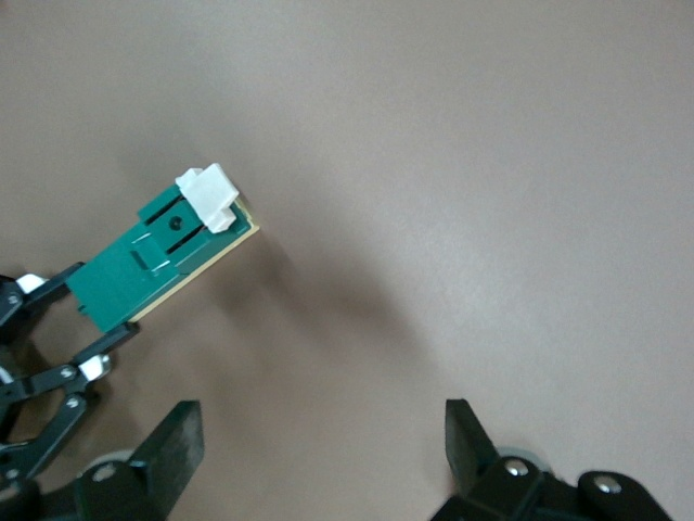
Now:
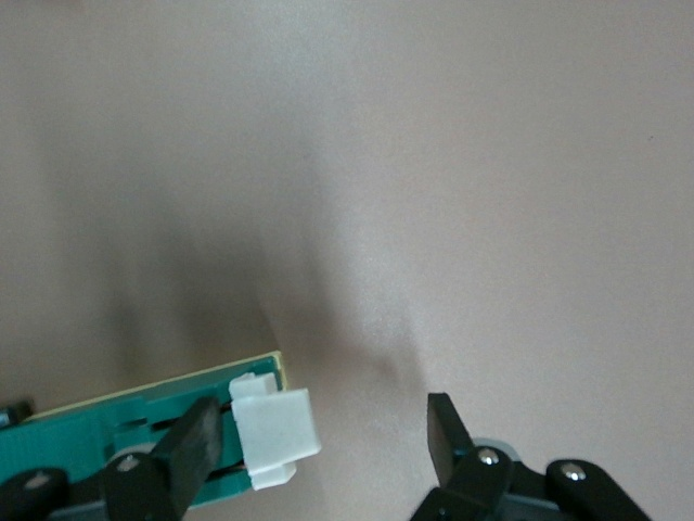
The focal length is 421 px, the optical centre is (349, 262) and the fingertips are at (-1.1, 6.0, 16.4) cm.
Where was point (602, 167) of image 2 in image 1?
out of view
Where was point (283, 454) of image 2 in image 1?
[217, 203]
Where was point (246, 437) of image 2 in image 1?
[195, 203]
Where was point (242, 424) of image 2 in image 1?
[190, 198]
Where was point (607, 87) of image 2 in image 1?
out of view
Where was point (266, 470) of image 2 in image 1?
[212, 217]
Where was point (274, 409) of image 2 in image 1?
[204, 181]
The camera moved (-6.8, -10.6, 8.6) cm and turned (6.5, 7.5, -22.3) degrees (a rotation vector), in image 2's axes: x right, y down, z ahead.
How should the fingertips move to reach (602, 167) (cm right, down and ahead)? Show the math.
In image 1: out of view, so can't triangulate
Depth by eye ≈ 22.3 cm
Right of the camera = (x - centre x) · depth / focal length = (602 - 349) · 22.3 / 421 = 13.4 cm
Down from the camera = (y - centre y) · depth / focal length = (167 - 262) · 22.3 / 421 = -5.0 cm
Offset = (right, down, depth) - fingertips = (13.4, -5.0, 22.3) - (-1.1, 6.0, 16.4) = (14.5, -11.0, 5.9) cm
If I closed now, would that point be between the fingertips? no
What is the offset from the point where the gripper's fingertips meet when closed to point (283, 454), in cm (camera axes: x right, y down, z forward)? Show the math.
In image 1: (217, 203)
Lens distortion: small
Without the rotation = (217, 203) rotated by (-6.5, -7.5, 22.3) degrees = (182, 191)
Shift in y = 191 - 454 = -263 px
Pixels from centre = 191 - 262 = -71 px
Depth = (focal length · move down - pixels from centre · move ahead) / shift = (421 · (-10.6) - (-71) · 8.6) / (-263) = (-4462.6 - (-610.6)) / (-263) = -3852 / (-263) = 14.6 cm
Right of the camera = (x - centre x) · depth / focal length = (283 - 349) · 14.6 / 421 = -2.3 cm
Down from the camera = (y - centre y) · depth / focal length = (454 - 262) · 14.6 / 421 = 6.7 cm
Offset = (right, down, depth) - fingertips = (-2.3, 6.7, 14.6) - (-1.1, 6.0, 16.4) = (-1.2, 0.7, -1.8) cm
If I closed now, would that point be between the fingertips? yes
